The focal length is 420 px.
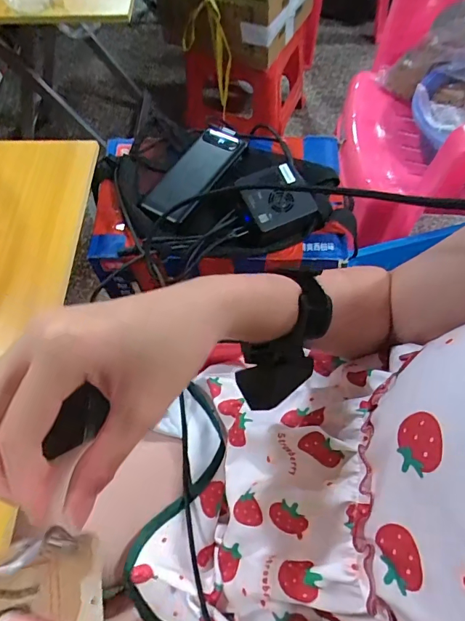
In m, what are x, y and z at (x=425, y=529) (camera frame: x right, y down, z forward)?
(0.092, 0.104, 0.199)

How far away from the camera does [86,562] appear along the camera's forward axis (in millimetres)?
190

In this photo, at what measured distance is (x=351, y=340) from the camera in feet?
1.138

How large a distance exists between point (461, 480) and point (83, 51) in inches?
66.56

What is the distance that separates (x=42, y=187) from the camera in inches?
19.69

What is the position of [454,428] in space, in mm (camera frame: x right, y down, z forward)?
(103, 55, 193)

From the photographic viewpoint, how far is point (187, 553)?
0.407m

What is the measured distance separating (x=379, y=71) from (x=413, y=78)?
0.277 feet

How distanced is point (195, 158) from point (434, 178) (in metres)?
0.362

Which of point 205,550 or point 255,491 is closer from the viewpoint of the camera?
point 255,491

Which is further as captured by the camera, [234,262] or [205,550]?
[234,262]

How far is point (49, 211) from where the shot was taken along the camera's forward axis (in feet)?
1.590

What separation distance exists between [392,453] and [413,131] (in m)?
0.886

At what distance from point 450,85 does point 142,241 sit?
0.752m

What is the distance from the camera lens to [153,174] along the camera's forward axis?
23.04 inches

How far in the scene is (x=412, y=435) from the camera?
21.2cm

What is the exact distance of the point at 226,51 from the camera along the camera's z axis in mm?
1037

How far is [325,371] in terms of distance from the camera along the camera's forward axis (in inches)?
16.06

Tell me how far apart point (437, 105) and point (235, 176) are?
0.518 meters

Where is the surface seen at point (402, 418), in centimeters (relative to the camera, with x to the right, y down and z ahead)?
(9.1, 5.8, 22.3)

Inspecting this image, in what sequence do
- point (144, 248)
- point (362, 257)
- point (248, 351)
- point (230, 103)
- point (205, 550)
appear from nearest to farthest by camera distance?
1. point (248, 351)
2. point (205, 550)
3. point (144, 248)
4. point (362, 257)
5. point (230, 103)

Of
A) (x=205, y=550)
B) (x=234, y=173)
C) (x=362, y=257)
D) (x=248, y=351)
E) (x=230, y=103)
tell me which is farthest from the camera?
(x=230, y=103)
